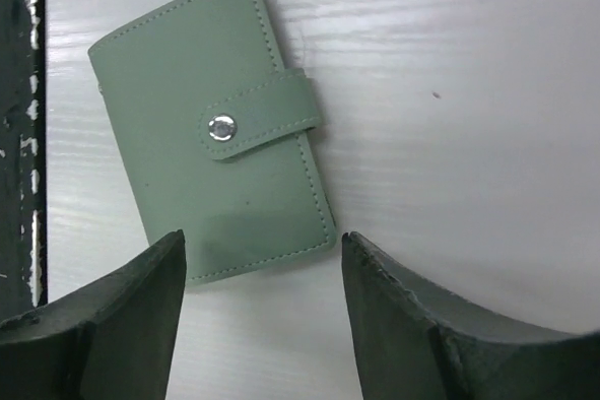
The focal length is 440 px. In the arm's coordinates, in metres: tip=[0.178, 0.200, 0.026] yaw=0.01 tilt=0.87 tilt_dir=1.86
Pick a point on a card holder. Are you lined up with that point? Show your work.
Card holder: pixel (213, 113)
Spot straight below the gripper: (269, 236)
Gap right in the picture ~ -0.021 m
Gap up in the picture ~ 0.044 m
Picture right, in the arm's axes = (cos(yaw), sin(yaw)) = (cos(0.01), sin(0.01)) = (1.000, 0.010)
Picture up, in the arm's axes = (-sin(yaw), cos(yaw)) = (-0.010, 1.000)
Move = gap right * picture right + gap up * picture up = -0.021 * (1.000, 0.010) + 0.044 * (-0.010, 1.000) = (-0.021, 0.044) m
Target = tip + move = (0.178, 0.200) + (-0.021, 0.044) = (0.157, 0.244) m
Length of the move = sqrt((-0.021)**2 + 0.044**2) = 0.049 m
Lined up (within 0.02 m)? 0.049 >= 0.02, so no
